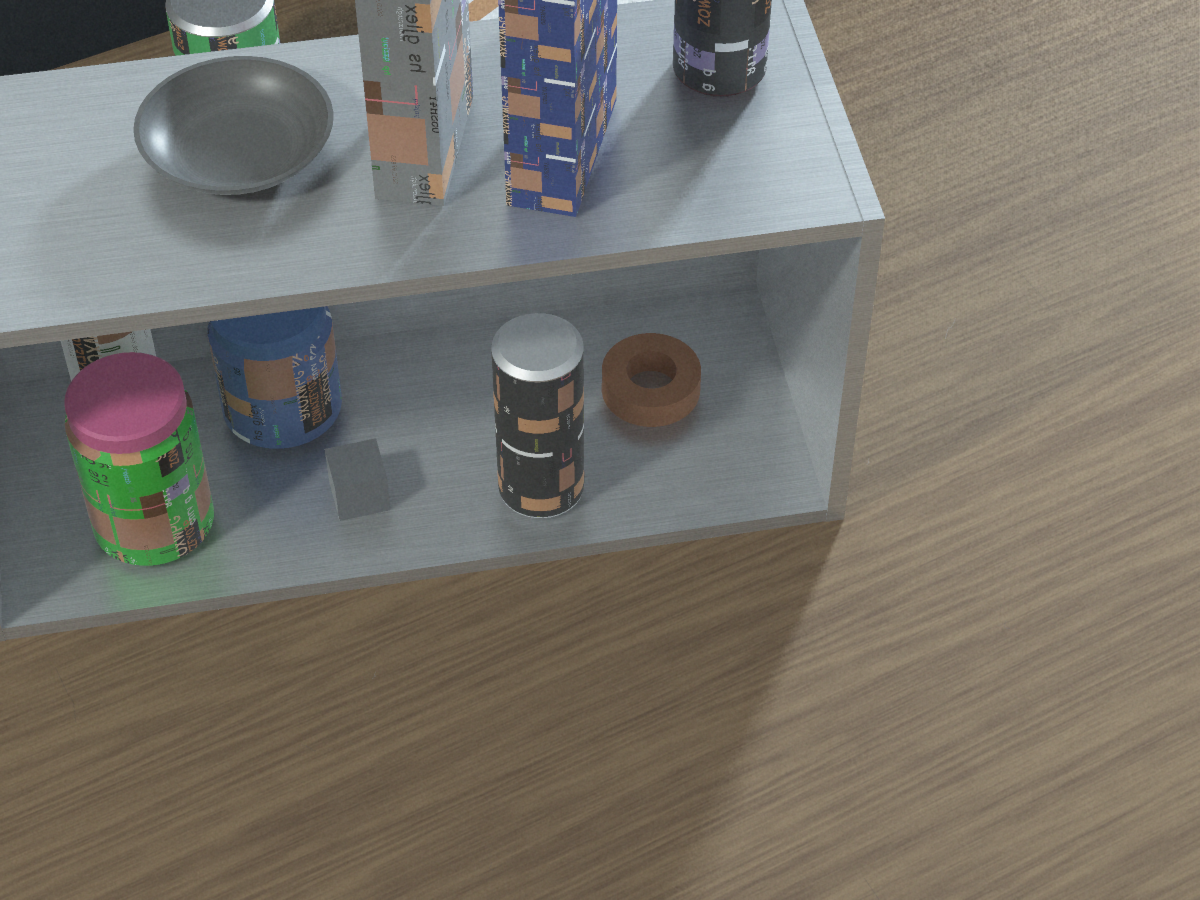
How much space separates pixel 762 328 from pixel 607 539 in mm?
203

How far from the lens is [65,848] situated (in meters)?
1.267

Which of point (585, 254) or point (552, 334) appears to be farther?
point (552, 334)

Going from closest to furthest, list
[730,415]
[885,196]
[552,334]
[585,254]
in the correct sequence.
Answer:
[585,254]
[552,334]
[730,415]
[885,196]

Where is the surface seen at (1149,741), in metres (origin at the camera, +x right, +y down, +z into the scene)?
(0.315, 0.167, 1.314)

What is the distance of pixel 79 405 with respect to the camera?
4.268ft

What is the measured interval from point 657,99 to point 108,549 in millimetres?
425

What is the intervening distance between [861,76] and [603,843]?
2.196ft

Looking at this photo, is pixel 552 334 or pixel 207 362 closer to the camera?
pixel 552 334

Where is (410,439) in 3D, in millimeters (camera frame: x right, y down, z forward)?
(-119, -7, 1442)

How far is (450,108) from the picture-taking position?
1209 mm

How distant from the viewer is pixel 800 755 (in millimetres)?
1307

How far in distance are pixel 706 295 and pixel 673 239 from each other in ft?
1.040

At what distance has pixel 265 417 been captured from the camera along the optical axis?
140.7cm

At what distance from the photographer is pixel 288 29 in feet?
5.623

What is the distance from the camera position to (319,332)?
1.384 m

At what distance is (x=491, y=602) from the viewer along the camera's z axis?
4.513ft

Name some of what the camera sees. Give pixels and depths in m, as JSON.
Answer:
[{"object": "jar", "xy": [277, 376], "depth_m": 1.378}, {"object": "block", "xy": [357, 479], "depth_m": 1.380}]
